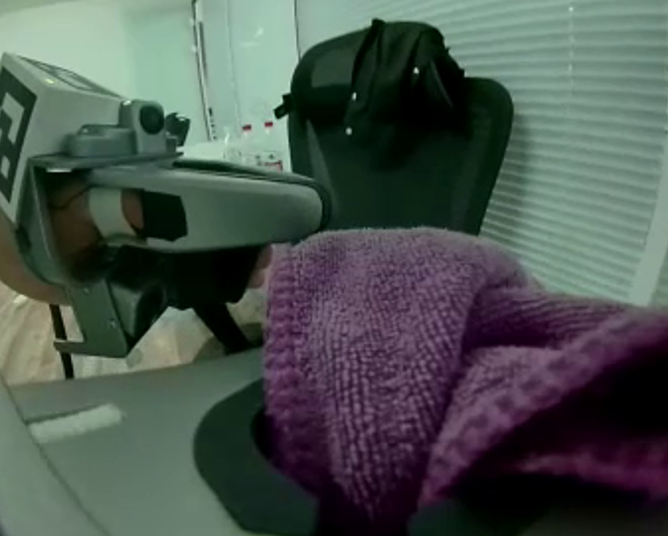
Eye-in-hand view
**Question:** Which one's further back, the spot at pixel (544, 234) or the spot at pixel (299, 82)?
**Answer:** the spot at pixel (299, 82)

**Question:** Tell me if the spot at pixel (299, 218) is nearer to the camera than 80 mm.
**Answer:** no

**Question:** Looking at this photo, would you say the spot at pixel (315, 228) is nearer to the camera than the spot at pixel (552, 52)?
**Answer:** yes

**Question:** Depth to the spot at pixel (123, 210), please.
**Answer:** about 132 mm

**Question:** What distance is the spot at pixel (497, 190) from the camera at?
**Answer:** about 525 mm

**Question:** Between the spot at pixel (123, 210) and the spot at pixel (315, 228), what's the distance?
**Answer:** about 92 mm

